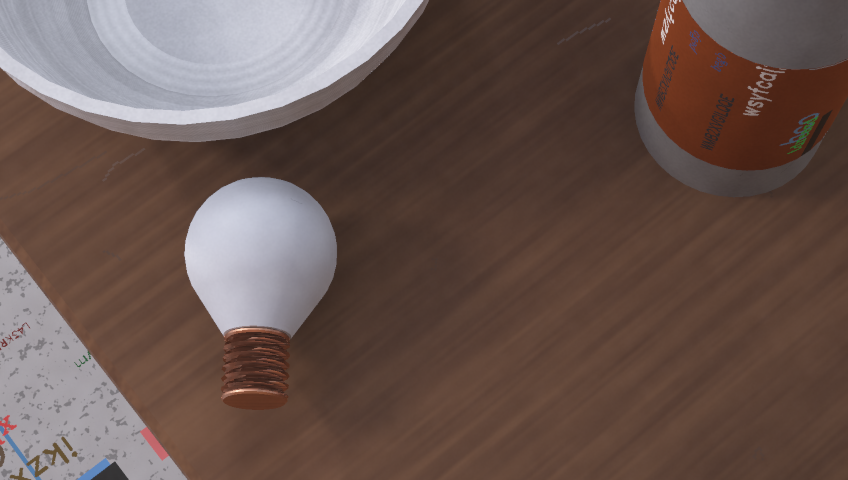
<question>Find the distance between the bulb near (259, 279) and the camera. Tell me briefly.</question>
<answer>The camera is separated from the bulb near (259, 279) by 310 mm.</answer>
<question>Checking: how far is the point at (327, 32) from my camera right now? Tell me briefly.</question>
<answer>From the viewpoint of this photo, the point at (327, 32) is 357 mm away.</answer>
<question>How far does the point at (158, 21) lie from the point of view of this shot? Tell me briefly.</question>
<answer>The distance from the camera to the point at (158, 21) is 359 mm.</answer>
